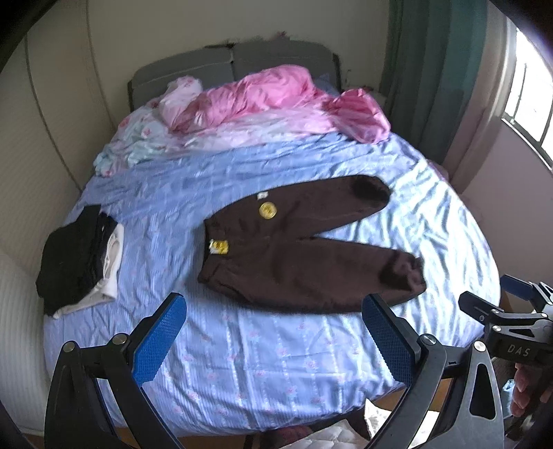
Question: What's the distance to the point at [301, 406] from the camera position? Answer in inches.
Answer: 12.8 inches

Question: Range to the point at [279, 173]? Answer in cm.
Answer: 66.1 centimetres

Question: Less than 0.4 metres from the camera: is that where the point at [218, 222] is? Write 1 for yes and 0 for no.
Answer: 0

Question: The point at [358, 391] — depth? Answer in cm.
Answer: 33.9 centimetres

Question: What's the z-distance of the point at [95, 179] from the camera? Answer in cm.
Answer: 74.7 centimetres

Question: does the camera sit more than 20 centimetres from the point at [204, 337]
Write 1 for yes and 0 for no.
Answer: 1

